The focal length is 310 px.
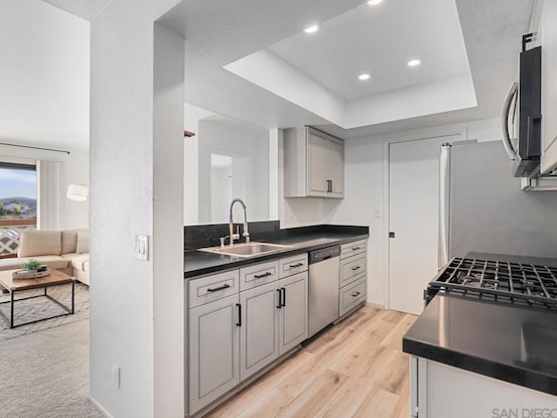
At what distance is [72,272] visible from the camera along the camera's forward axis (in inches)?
188

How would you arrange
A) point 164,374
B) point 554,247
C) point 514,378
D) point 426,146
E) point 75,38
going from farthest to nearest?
1. point 426,146
2. point 75,38
3. point 554,247
4. point 164,374
5. point 514,378

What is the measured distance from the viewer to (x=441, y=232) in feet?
6.94

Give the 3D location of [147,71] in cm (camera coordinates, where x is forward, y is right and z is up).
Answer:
(145, -63, 66)

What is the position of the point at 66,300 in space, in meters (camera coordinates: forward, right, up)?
(3.89, -2.73, -1.18)

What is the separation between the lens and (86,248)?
17.2ft

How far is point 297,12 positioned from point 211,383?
2.04 m

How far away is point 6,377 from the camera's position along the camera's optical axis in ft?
7.13

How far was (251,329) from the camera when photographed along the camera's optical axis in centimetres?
208

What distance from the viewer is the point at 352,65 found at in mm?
2590

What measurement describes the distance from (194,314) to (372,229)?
107 inches

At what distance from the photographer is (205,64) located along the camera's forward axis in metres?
1.92

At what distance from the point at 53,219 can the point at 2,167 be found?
48.7 inches

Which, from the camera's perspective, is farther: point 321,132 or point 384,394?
point 321,132

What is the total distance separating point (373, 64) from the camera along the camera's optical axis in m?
2.57

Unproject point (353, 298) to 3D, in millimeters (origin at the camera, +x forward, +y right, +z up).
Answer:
(3483, 843, -1017)

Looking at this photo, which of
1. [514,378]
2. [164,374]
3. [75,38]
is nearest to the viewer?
[514,378]

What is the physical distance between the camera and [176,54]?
1545mm

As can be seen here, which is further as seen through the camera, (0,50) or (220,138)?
(220,138)

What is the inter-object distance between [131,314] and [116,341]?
257mm

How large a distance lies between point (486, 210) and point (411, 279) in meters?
1.82

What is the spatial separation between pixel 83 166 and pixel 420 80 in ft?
21.7
